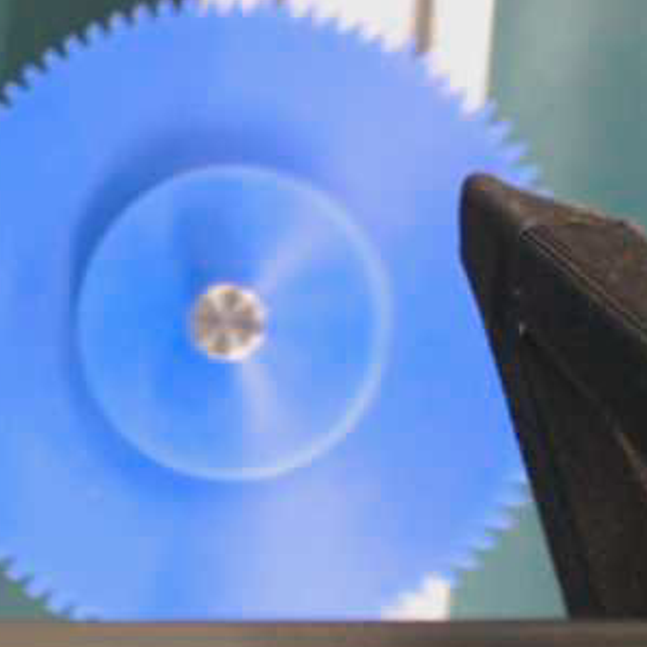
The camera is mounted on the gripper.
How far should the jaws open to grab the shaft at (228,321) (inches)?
approximately 0.4in
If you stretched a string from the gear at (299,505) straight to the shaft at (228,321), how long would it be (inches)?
approximately 1.6in
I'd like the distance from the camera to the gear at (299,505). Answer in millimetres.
approximately 223mm
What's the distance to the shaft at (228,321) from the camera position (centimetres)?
approximately 20.1cm
